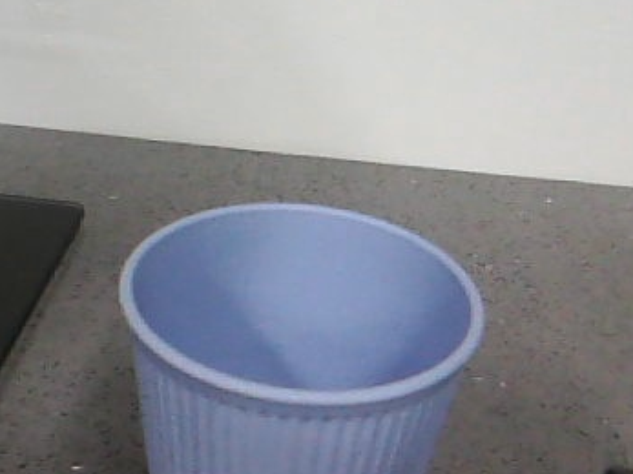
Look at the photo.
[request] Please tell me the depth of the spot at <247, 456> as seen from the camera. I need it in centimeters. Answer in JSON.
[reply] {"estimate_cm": 18}
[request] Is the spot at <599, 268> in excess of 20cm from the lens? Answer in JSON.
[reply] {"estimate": true}
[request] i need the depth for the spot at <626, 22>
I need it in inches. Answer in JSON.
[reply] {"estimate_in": 19}
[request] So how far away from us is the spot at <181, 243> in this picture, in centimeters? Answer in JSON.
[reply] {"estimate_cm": 23}
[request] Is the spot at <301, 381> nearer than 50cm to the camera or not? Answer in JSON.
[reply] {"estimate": true}
